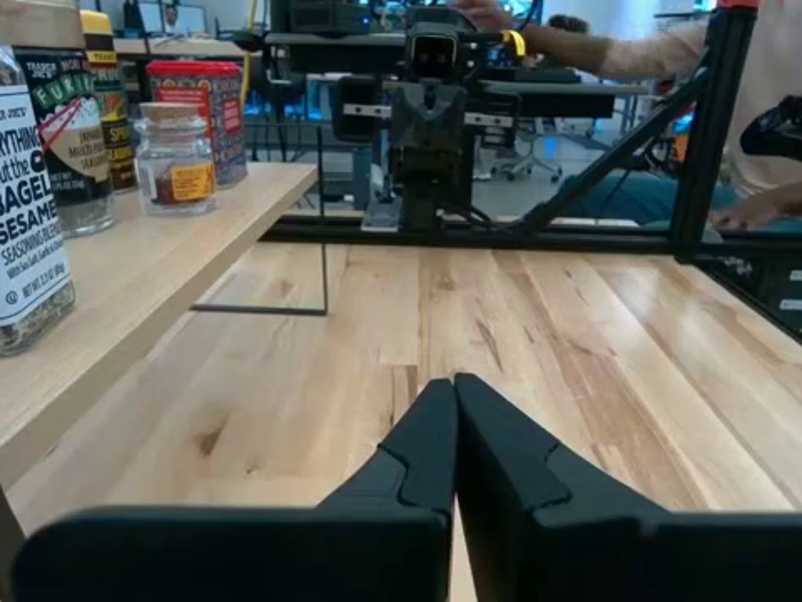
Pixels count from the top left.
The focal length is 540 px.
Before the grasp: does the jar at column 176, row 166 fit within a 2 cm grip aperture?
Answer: no
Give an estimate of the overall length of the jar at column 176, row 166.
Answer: about 6.0 cm
